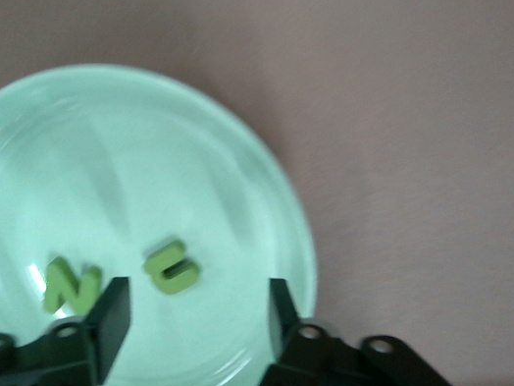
How far left/right must the TCP travel to sit in line with the pale green plate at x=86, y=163 in cm?
It comes to 5.9 cm to the left.

The pale green plate: how far above or below the gripper axis, as the wrist camera sees it in cm?
6.1 cm up in the tool frame.

